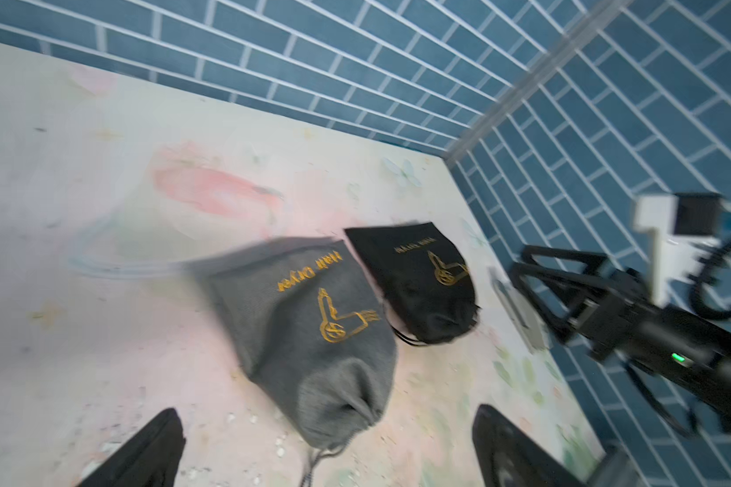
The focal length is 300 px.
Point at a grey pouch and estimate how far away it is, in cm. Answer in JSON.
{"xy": [315, 339], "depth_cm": 29.5}
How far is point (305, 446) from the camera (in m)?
0.313
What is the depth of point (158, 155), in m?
0.389
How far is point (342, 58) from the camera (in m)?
0.525
